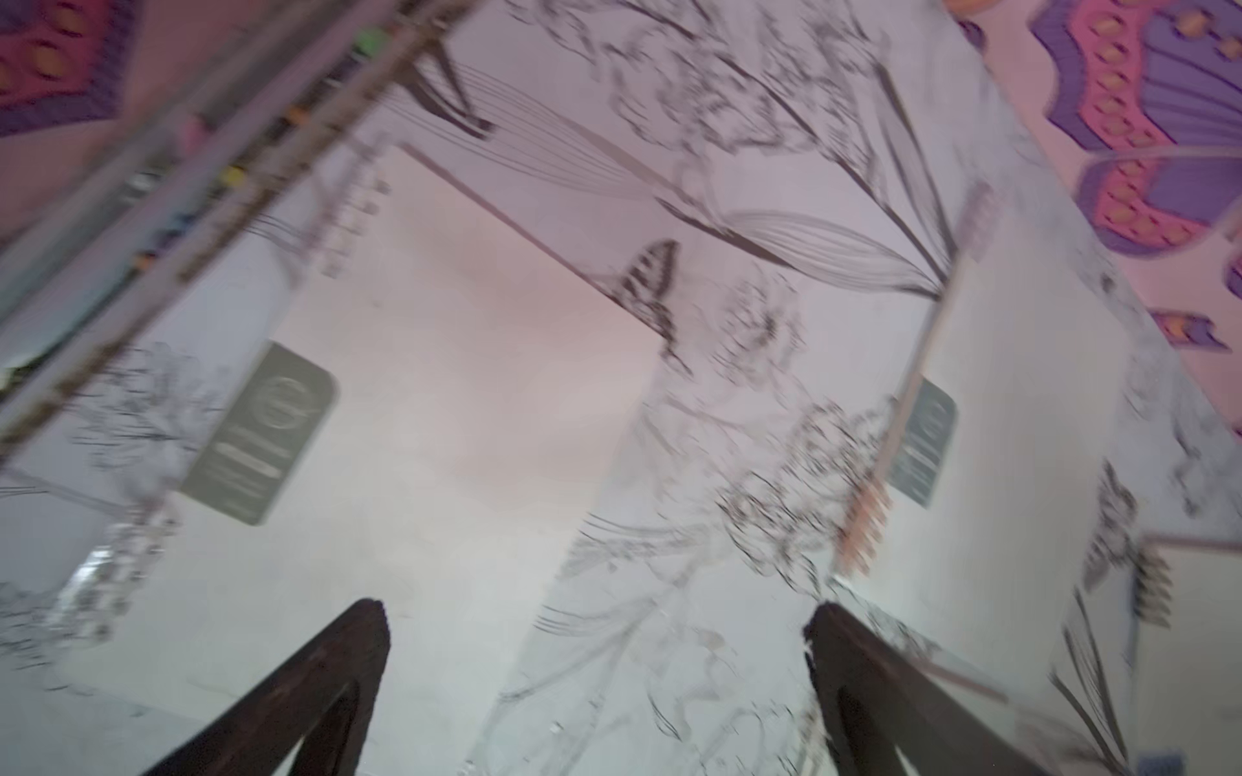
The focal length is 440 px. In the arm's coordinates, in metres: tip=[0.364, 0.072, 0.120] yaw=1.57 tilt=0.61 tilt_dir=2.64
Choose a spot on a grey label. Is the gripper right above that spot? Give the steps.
Grey label: pixel (248, 459)
Going straight down, the gripper lands at: (526, 513)
Gap right in the image: about -0.105 m
Gap up in the image: about 0.027 m
Image right, in the arm's axes = (cos(yaw), sin(yaw)) = (cos(1.57), sin(1.57)) = (0.001, 1.000)
Image up, in the arm's axes = (-sin(yaw), cos(yaw)) = (-1.000, 0.001)
Move = gap right * image right + gap up * image up = -0.105 * (0.001, 1.000) + 0.027 * (-1.000, 0.001) = (-0.027, -0.105) m
Target = tip + move = (0.364, 0.072) + (-0.027, -0.105) = (0.337, -0.033) m
Distance to move = sqrt((-0.027)^2 + (-0.105)^2) = 0.108 m
Lined up (within 0.02 m)? 0.108 >= 0.02, so no
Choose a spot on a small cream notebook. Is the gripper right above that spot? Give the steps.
Small cream notebook: pixel (489, 365)
Going straight down, the gripper lands at: (526, 513)
Gap right in the image: about -0.017 m
Gap up in the image: about 0.063 m
Image right, in the arm's axes = (cos(yaw), sin(yaw)) = (cos(1.57), sin(1.57)) = (0.001, 1.000)
Image up, in the arm's axes = (-sin(yaw), cos(yaw)) = (-1.000, 0.001)
Move = gap right * image right + gap up * image up = -0.017 * (0.001, 1.000) + 0.063 * (-1.000, 0.001) = (-0.063, -0.017) m
Target = tip + move = (0.364, 0.072) + (-0.063, -0.017) = (0.301, 0.055) m
Distance to move = sqrt((-0.063)^2 + (-0.017)^2) = 0.065 m
Lined up (within 0.02 m)? 0.065 >= 0.02, so no
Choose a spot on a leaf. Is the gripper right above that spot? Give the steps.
Leaf: pixel (834, 254)
Going straight down, the gripper lands at: (526, 513)
Gap right in the image: about 0.179 m
Gap up in the image: about 0.128 m
Image right, in the arm's axes = (cos(yaw), sin(yaw)) = (cos(1.57), sin(1.57)) = (0.001, 1.000)
Image up, in the arm's axes = (-sin(yaw), cos(yaw)) = (-1.000, 0.001)
Move = gap right * image right + gap up * image up = 0.179 * (0.001, 1.000) + 0.128 * (-1.000, 0.001) = (-0.128, 0.179) m
Target = tip + move = (0.364, 0.072) + (-0.128, 0.179) = (0.236, 0.251) m
Distance to move = sqrt((-0.128)^2 + 0.179^2) = 0.220 m
Lined up (within 0.02 m)? 0.220 >= 0.02, so no
